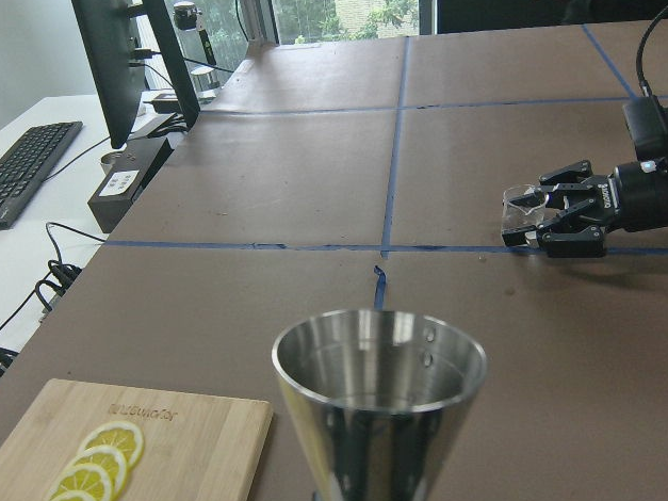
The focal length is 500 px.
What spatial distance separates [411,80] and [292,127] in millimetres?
282

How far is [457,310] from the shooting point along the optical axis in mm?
532

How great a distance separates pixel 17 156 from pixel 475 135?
3.370 ft

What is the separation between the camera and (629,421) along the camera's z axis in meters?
0.418

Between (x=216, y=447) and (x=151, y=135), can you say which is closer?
(x=216, y=447)

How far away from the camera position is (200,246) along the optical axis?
2.204ft

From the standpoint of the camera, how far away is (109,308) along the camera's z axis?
0.597 m

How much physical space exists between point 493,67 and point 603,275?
24.26 inches

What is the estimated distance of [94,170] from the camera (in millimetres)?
1091

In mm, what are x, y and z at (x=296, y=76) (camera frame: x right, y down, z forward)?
(-83, -388, 1104)

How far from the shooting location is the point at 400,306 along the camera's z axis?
54.7 cm

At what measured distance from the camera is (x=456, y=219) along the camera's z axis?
65.4 cm

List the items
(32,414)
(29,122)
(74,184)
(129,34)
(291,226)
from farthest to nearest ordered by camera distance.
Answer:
(29,122)
(74,184)
(129,34)
(291,226)
(32,414)

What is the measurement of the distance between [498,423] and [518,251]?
0.234 m

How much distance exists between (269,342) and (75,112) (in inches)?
45.54

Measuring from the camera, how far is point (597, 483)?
1.256 feet

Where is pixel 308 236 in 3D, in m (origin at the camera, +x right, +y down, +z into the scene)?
(-0.034, -0.019, 0.663)

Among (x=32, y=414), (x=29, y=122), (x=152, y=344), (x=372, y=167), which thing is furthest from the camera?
(x=29, y=122)

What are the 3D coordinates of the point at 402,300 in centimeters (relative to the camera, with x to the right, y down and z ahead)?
(7.6, 5.5, 55.4)

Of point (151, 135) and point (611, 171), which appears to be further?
point (151, 135)

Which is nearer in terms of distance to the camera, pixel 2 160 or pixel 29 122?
pixel 2 160

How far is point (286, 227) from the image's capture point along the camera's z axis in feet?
2.242

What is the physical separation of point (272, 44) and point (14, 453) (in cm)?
113.6
